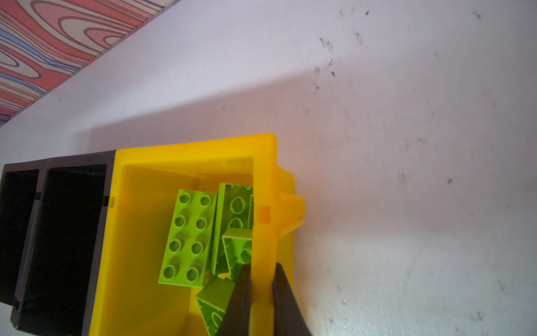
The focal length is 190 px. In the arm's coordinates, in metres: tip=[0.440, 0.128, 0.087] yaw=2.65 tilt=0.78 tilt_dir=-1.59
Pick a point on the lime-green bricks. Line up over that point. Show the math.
Lime-green bricks: at (189, 236)
Where the gripper would land: (289, 251)
Error right in the image ≈ -0.066 m
Error up in the image ≈ 0.012 m
Image right, in the arm's axes = (cos(yaw), sin(yaw)) = (cos(2.65), sin(2.65)) = (-0.882, 0.472)
Image up, in the arm's axes = (-sin(yaw), cos(yaw)) = (-0.472, -0.882)
Move = error right × image right + error up × image up = -0.066 × (-0.882, 0.472) + 0.012 × (-0.472, -0.882) = (0.053, -0.042) m
New position = tip + move = (0.440, 0.128) + (0.053, -0.042) = (0.493, 0.086) m
Length of the move = √(0.053² + (-0.042)²) = 0.068 m
Lined up already (within 0.02 m)? 0.068 ≥ 0.02, so no
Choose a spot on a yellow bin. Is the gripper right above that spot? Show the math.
Yellow bin: at (189, 148)
Where the gripper would land: (289, 251)
Error right in the image ≈ -0.039 m
Error up in the image ≈ 0.063 m
Image right, in the arm's axes = (cos(yaw), sin(yaw)) = (cos(2.65), sin(2.65)) = (-0.882, 0.472)
Image up, in the arm's axes = (-sin(yaw), cos(yaw)) = (-0.472, -0.882)
Move = error right × image right + error up × image up = -0.039 × (-0.882, 0.472) + 0.063 × (-0.472, -0.882) = (0.005, -0.074) m
New position = tip + move = (0.440, 0.128) + (0.005, -0.074) = (0.445, 0.054) m
Length of the move = √(0.005² + (-0.074)²) = 0.074 m
Lined up (within 0.02 m)? 0.074 ≥ 0.02, so no
